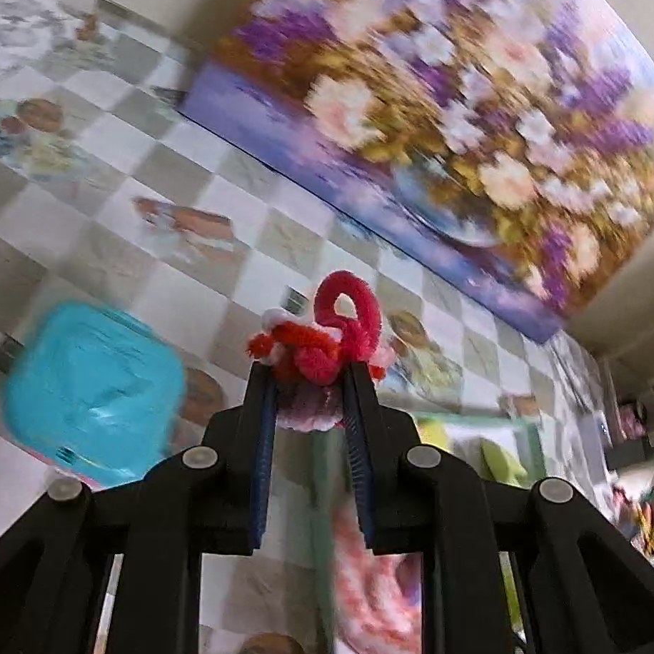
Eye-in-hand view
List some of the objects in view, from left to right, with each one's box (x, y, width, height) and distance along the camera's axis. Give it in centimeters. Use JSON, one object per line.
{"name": "turquoise plastic container", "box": [2, 301, 183, 186], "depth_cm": 18.0}
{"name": "pink fuzzy toy", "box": [248, 271, 144, 160], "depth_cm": 11.6}

